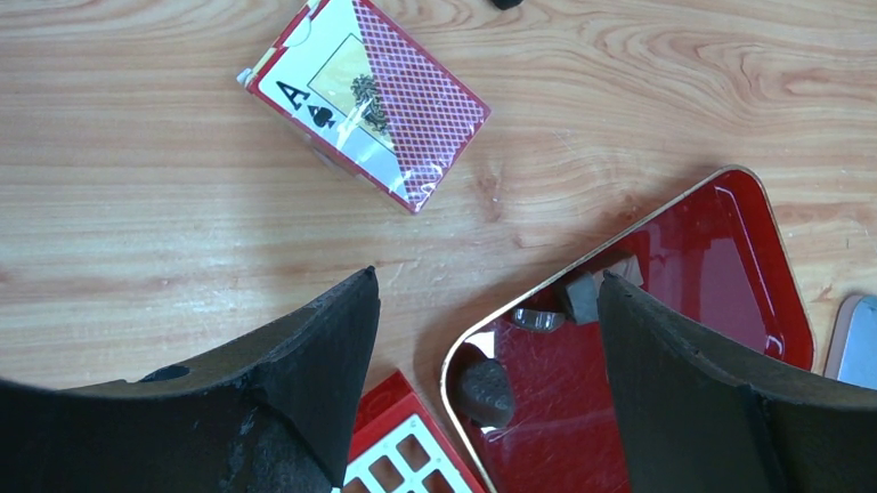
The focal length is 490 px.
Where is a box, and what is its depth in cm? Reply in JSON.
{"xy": [378, 105], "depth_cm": 22.1}
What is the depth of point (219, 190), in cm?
21.7
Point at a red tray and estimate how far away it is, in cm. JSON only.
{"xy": [706, 244], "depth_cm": 31.8}
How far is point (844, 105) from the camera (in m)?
0.37
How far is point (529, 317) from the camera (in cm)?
25.7
